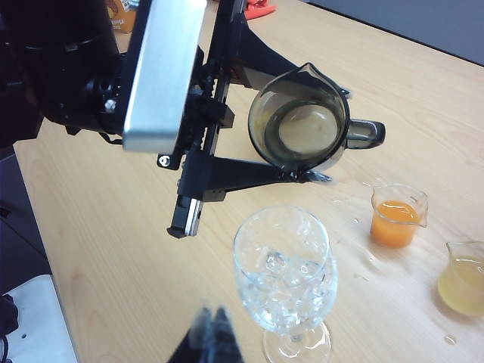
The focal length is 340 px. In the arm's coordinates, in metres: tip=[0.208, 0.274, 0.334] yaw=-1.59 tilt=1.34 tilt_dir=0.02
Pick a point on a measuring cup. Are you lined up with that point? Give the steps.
Measuring cup: at (461, 281)
Where the gripper would land if lowered straight down: below the image
Error right in the image ≈ 0.195 m
Error up in the image ≈ 0.143 m
Image right, in the arm's axes = (cos(yaw), sin(yaw)) = (cos(-1.59), sin(-1.59)) = (-0.019, -1.000)
Image up, in the arm's axes = (-sin(yaw), cos(yaw)) = (1.000, -0.019)
Move = error right × image right + error up × image up = 0.195 × (-0.019, -1.000) + 0.143 × (1.000, -0.019) = (0.139, -0.198) m
Target = tip + move = (0.208, 0.274) + (0.139, -0.198) = (0.347, 0.076) m
Length of the move = √(0.139² + (-0.198)²) = 0.242 m
Lined up (within 0.02 m)? 0.242 ≥ 0.02, so no
